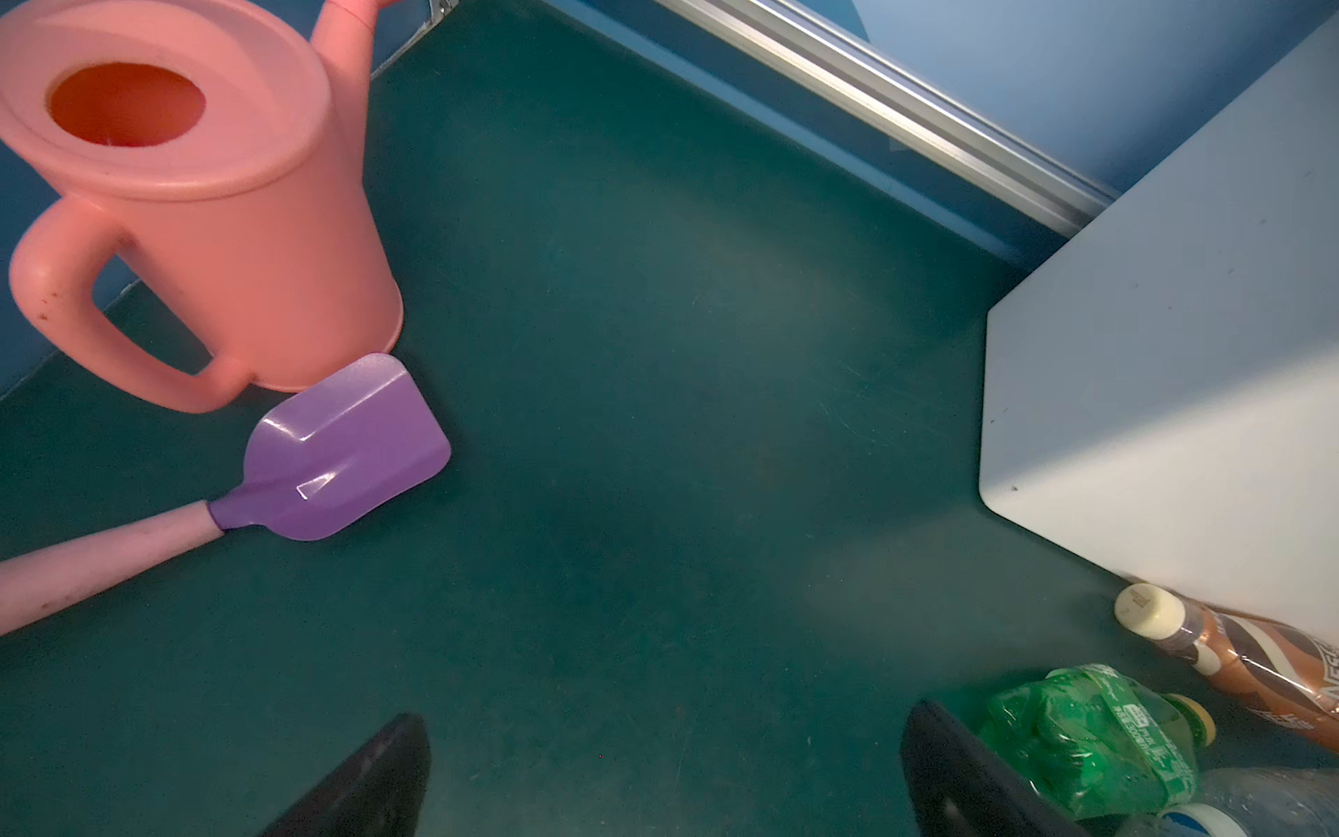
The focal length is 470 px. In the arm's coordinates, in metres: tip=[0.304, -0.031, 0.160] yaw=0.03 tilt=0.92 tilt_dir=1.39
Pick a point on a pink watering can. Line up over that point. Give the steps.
Pink watering can: pixel (183, 117)
Where the gripper would land: (575, 699)
Gap right in the image: about -0.157 m
Gap up in the image: about 0.176 m
Image right, in the arm's axes = (cos(yaw), sin(yaw)) = (cos(0.03), sin(0.03)) = (1.000, 0.030)
Image up, in the arm's axes = (-sin(yaw), cos(yaw)) = (-0.030, 1.000)
Move = gap right * image right + gap up * image up = -0.157 * (1.000, 0.030) + 0.176 * (-0.030, 1.000) = (-0.162, 0.171) m
Target = tip + move = (0.304, -0.031) + (-0.162, 0.171) = (0.142, 0.140) m
Length of the move = sqrt((-0.162)^2 + 0.171^2) = 0.236 m
Lined up to begin with (within 0.02 m)? 0.236 >= 0.02, so no
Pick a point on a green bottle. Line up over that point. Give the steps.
Green bottle: pixel (1099, 739)
Where the gripper would land: (575, 699)
Gap right in the image: about 0.269 m
Gap up in the image: about -0.022 m
Image right, in the arm's axes = (cos(yaw), sin(yaw)) = (cos(0.03), sin(0.03)) = (1.000, 0.030)
Image up, in the arm's axes = (-sin(yaw), cos(yaw)) = (-0.030, 1.000)
Move = gap right * image right + gap up * image up = 0.269 * (1.000, 0.030) + (-0.022) * (-0.030, 1.000) = (0.270, -0.014) m
Target = tip + move = (0.304, -0.031) + (0.270, -0.014) = (0.574, -0.045) m
Length of the move = sqrt(0.270^2 + (-0.014)^2) = 0.270 m
Lined up to begin with (within 0.02 m)? 0.270 >= 0.02, so no
